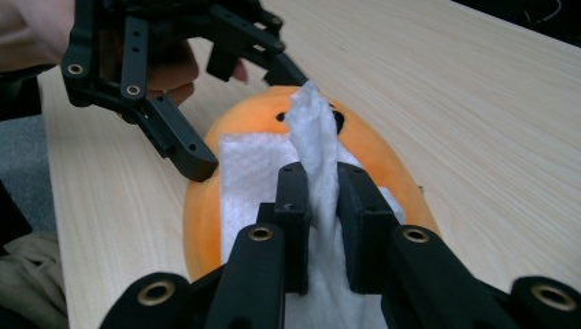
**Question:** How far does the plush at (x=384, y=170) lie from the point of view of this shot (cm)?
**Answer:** 13 cm

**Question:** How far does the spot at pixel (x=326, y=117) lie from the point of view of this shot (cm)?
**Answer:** 11 cm

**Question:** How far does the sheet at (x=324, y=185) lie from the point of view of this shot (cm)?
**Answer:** 9 cm

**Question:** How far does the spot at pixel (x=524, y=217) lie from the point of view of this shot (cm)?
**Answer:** 22 cm

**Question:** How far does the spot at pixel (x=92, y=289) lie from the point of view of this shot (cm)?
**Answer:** 19 cm

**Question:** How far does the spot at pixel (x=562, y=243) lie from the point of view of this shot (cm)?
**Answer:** 20 cm

